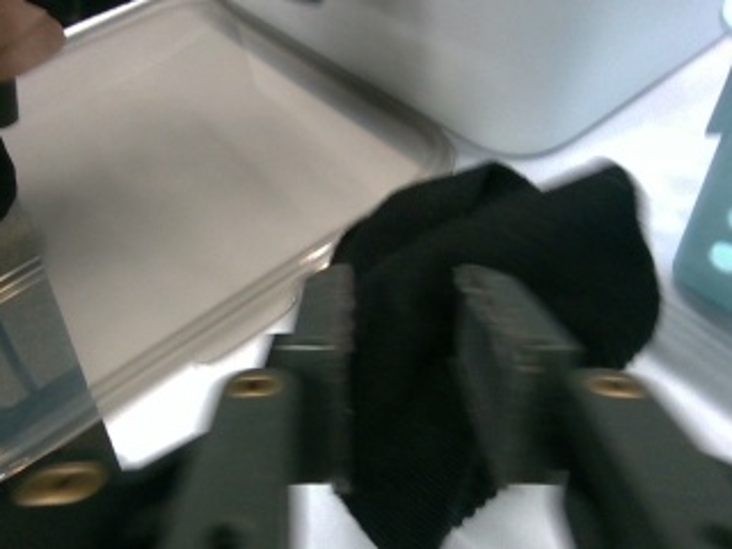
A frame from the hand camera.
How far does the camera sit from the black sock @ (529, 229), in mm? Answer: That's 113 mm.
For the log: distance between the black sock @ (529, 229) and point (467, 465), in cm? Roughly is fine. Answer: 5 cm or so.
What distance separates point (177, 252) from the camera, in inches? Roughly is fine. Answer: That's 8 in.
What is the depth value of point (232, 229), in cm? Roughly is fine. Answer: That's 21 cm.
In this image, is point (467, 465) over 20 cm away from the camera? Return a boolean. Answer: False
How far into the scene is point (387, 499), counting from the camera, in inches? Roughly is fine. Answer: Maybe 4 in.
